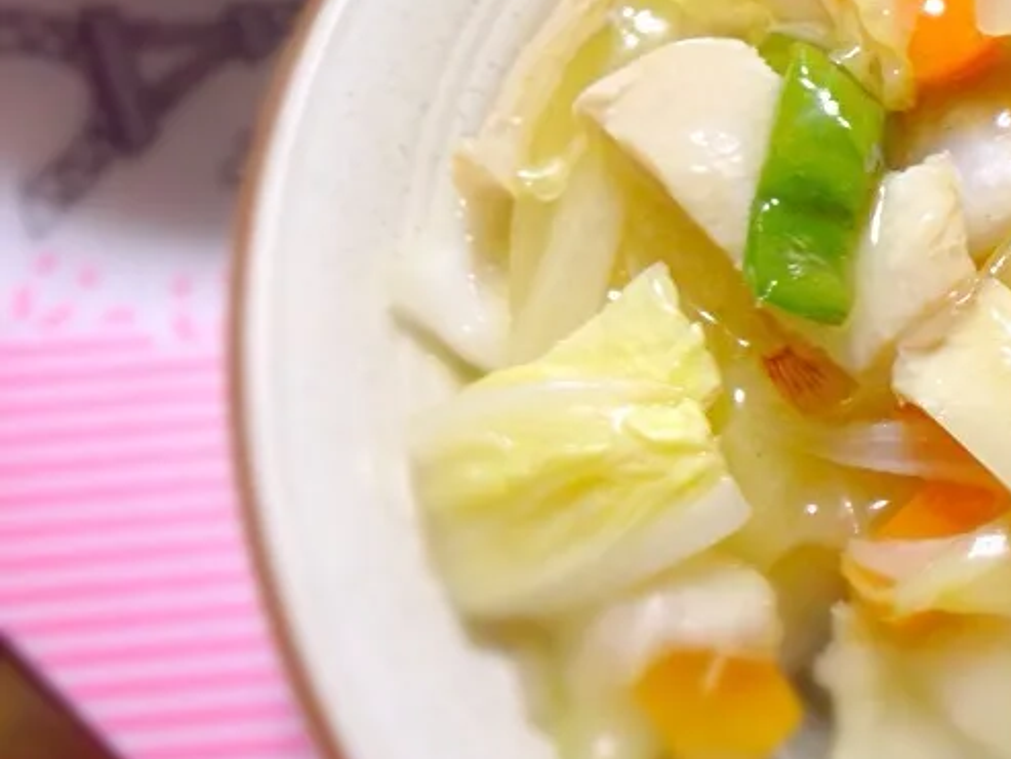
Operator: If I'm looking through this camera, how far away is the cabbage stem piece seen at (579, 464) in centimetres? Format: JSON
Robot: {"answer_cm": 32.7}
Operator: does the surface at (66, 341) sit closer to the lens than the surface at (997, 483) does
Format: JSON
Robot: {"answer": false}
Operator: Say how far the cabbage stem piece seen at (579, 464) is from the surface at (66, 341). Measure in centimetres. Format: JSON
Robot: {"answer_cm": 10.0}
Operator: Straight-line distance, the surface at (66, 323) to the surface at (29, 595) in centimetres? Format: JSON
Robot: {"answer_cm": 4.4}
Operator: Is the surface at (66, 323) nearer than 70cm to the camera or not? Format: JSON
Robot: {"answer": true}
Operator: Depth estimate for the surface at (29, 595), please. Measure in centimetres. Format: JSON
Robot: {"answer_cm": 36.2}
